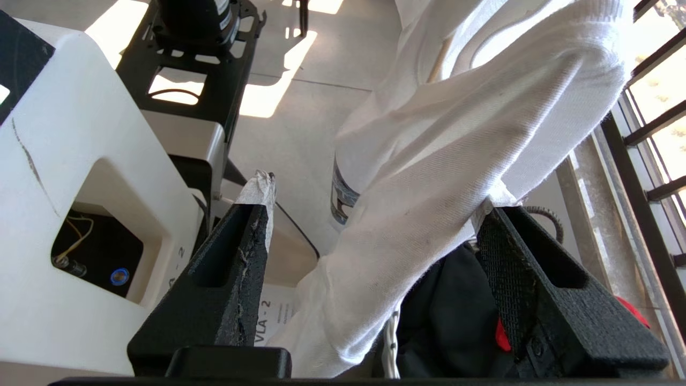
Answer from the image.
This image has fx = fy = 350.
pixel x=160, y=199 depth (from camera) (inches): 10.8
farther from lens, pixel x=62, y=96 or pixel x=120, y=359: pixel x=120, y=359
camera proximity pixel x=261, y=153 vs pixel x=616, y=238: pixel x=616, y=238
